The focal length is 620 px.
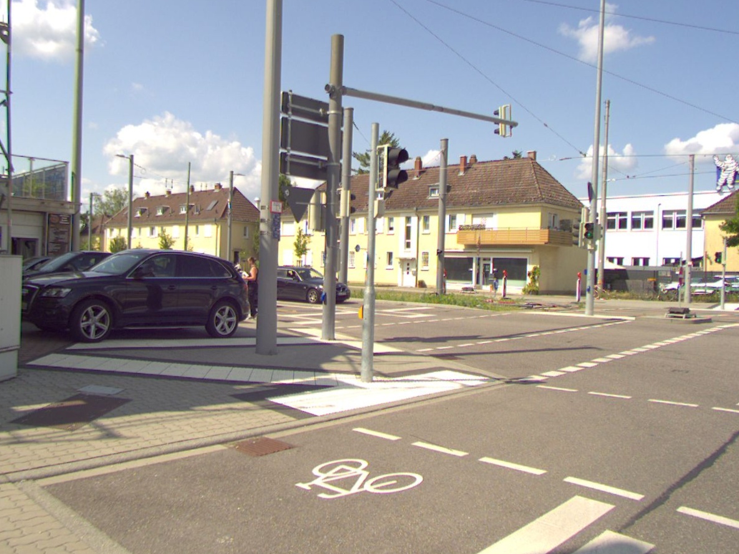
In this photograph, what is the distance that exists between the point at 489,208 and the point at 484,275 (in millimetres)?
4965

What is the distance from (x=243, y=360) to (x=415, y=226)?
43.4 meters

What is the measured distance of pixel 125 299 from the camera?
10329 millimetres

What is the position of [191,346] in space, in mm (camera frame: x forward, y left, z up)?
(10418, 3063, -1161)

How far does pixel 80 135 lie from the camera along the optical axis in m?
18.0

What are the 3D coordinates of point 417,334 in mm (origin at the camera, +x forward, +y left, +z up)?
(15078, -1099, -1325)

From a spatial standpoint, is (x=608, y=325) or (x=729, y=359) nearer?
(x=729, y=359)

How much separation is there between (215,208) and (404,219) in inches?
1103

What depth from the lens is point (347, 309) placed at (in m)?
22.4

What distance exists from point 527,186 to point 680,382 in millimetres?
40346

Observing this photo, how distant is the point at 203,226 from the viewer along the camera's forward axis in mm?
70839

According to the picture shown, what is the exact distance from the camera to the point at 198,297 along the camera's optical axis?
37.8 ft

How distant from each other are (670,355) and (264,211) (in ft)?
26.2

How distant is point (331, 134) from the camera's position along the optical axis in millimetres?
13129

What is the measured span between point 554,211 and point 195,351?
40.9 meters

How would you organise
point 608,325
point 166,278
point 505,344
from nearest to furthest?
point 166,278, point 505,344, point 608,325

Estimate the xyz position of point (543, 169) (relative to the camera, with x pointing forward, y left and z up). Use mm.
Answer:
(50205, -13342, 8049)

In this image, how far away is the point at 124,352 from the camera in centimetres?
918

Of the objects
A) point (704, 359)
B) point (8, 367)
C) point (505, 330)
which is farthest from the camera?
point (505, 330)

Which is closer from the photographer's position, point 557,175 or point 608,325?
point 608,325

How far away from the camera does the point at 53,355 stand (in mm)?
8425

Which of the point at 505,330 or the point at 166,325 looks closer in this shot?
the point at 166,325

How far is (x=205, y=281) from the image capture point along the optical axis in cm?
1172
